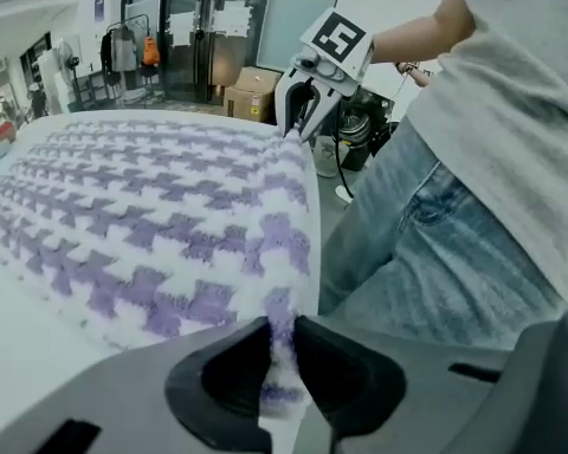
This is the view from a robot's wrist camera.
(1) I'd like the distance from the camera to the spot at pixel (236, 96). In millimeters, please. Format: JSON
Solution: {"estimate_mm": 3373}
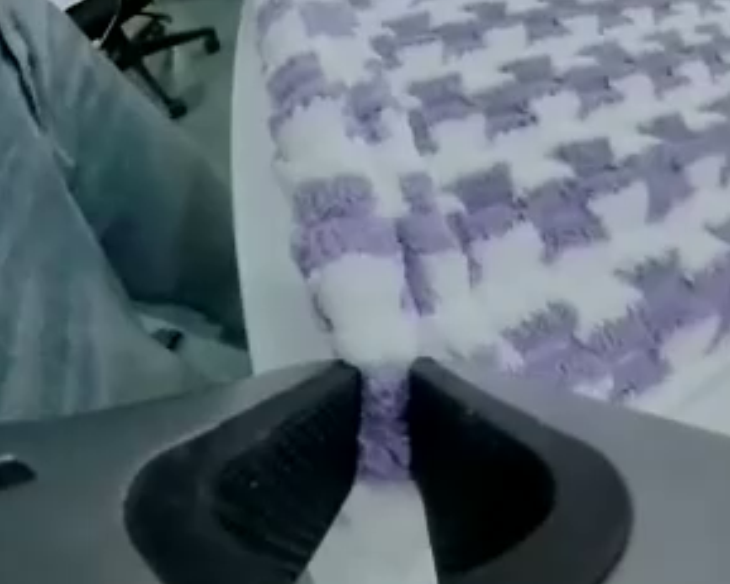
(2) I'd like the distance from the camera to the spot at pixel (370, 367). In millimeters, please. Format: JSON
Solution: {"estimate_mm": 111}
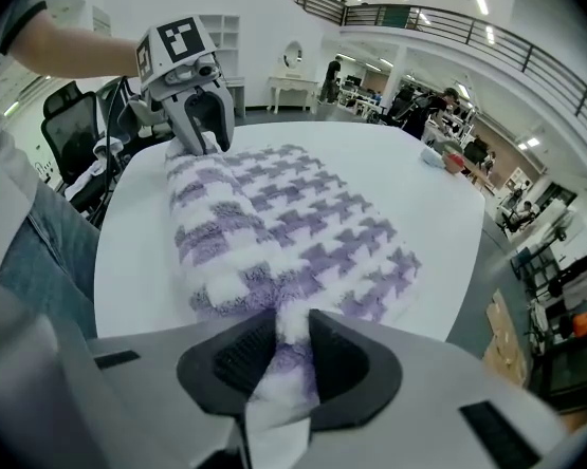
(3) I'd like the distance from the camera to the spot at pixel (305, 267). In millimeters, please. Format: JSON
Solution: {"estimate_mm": 131}
